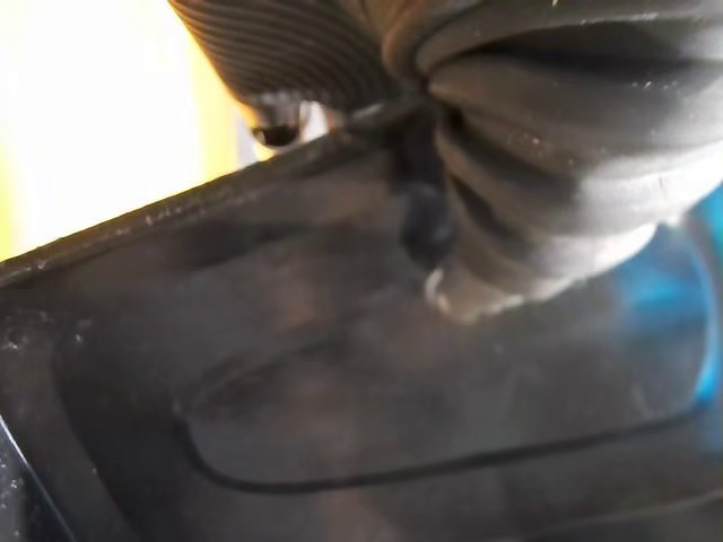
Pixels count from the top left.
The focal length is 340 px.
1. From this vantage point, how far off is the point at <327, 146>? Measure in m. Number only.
0.094
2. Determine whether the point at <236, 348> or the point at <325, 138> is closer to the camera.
point at <325, 138>
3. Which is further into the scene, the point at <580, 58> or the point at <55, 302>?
point at <55, 302>
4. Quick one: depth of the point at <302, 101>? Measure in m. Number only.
0.086
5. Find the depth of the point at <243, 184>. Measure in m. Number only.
0.099
